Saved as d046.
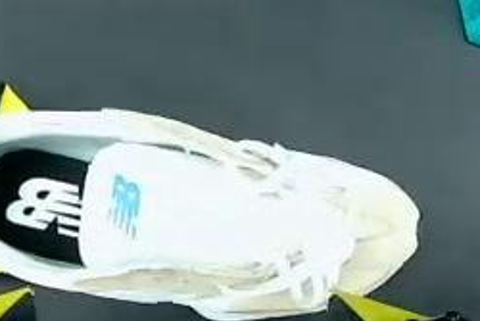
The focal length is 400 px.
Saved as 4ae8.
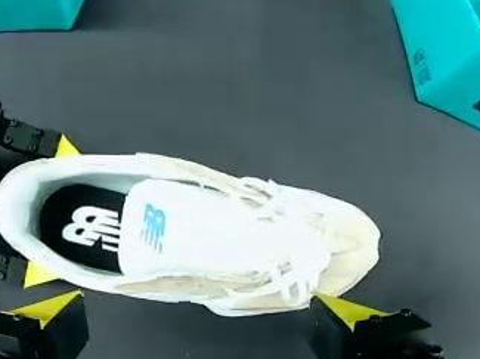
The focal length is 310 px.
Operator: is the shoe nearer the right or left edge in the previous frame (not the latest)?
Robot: Left
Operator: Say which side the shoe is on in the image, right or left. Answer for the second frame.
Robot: Left
